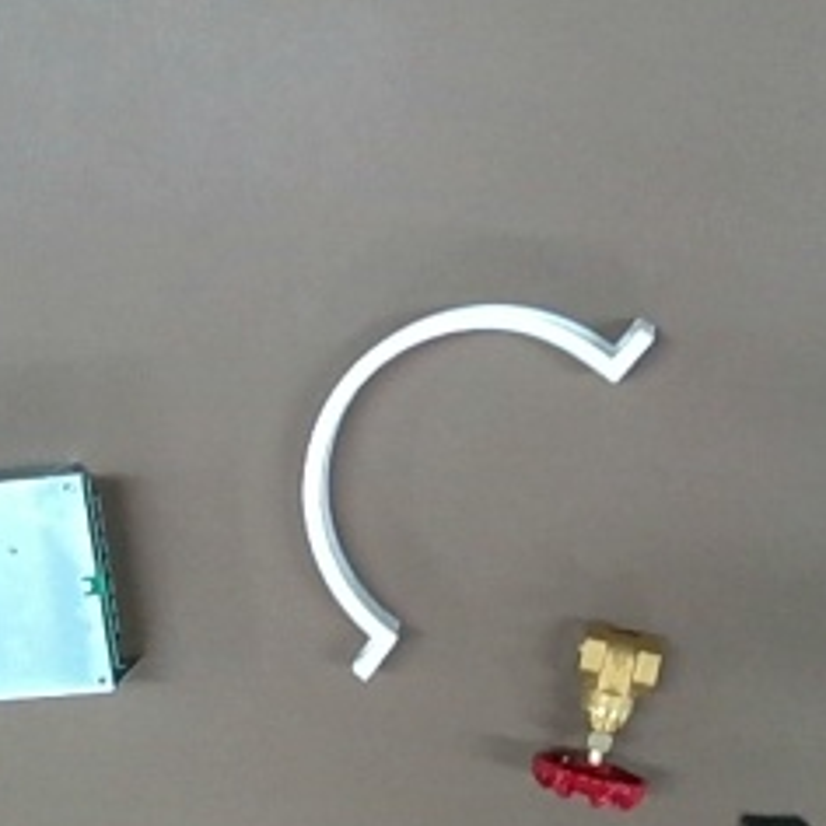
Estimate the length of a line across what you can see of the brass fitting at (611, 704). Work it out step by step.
True span: about 6.0 cm
Edges: (602, 762), (624, 631)
Span in the image = sqrt((624 - 602)^2 + (762 - 631)^2) = 133 px
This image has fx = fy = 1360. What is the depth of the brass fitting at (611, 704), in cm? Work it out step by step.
Distance = focal length * true span / span in the image = 1360 * 6.0 / 133 = 61.4 cm
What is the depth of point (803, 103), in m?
0.571
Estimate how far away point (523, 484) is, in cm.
60.4
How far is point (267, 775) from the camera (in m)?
0.634
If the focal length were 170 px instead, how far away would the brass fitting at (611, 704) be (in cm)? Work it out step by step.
Distance = focal length * true span / span in the image = 170 * 6.0 / 133 = 7.7 cm
